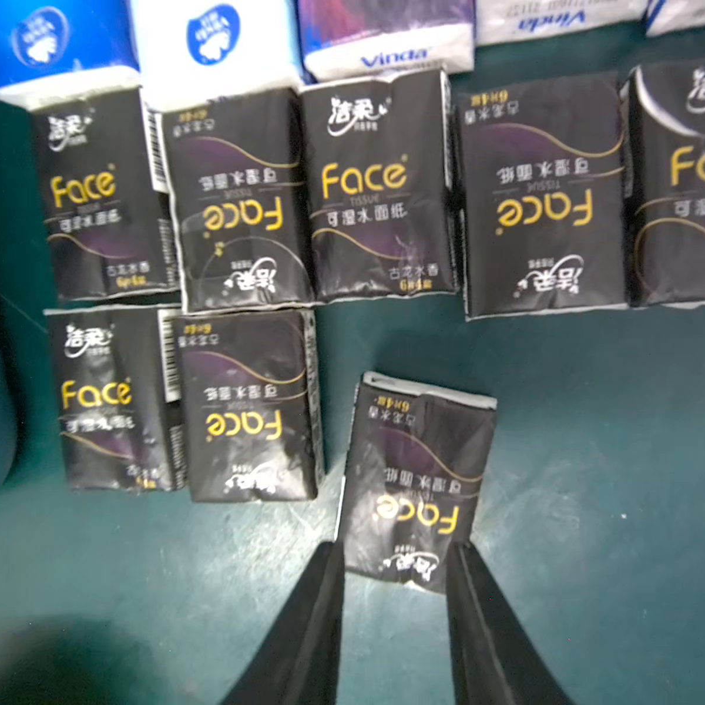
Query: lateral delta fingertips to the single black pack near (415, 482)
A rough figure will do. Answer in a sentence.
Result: The lateral offset of the single black pack near (415, 482) from the gripper fingertips is 1 cm right.
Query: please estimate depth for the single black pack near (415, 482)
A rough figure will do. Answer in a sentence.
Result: Measured from the camera, the single black pack near (415, 482) is 13 cm away.
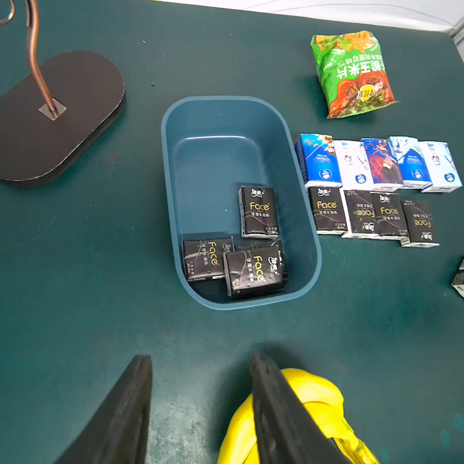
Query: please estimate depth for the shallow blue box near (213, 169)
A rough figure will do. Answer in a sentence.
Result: Measured from the camera, the shallow blue box near (213, 169) is 36 cm away.
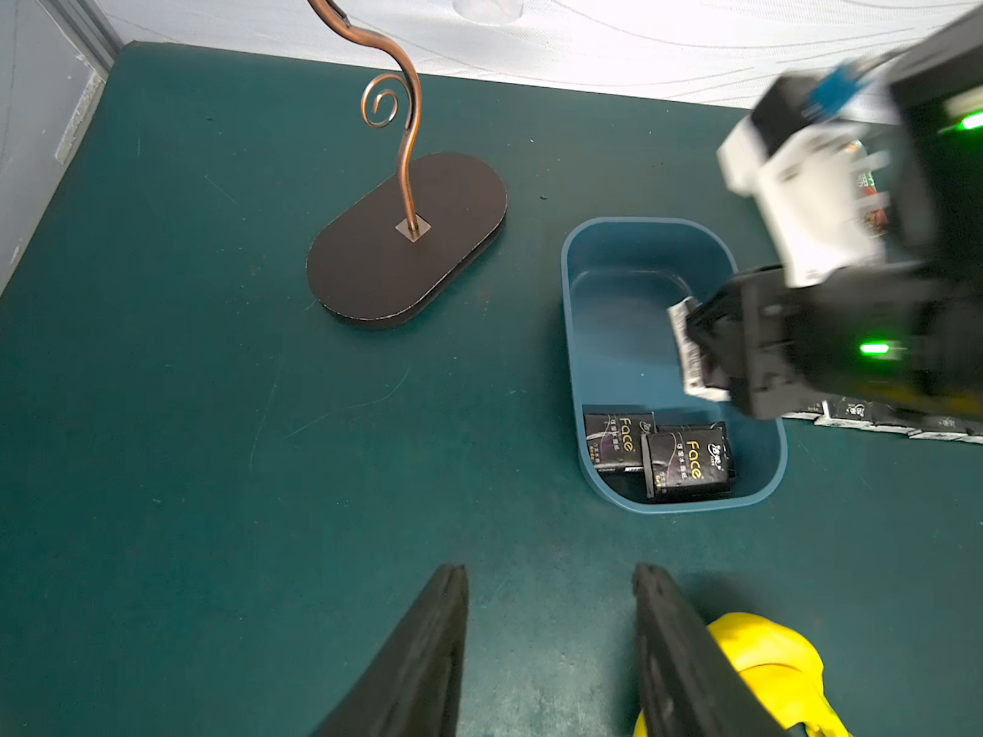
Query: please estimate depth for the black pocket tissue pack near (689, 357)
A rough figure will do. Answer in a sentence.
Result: Measured from the camera, the black pocket tissue pack near (689, 357) is 27 cm away.
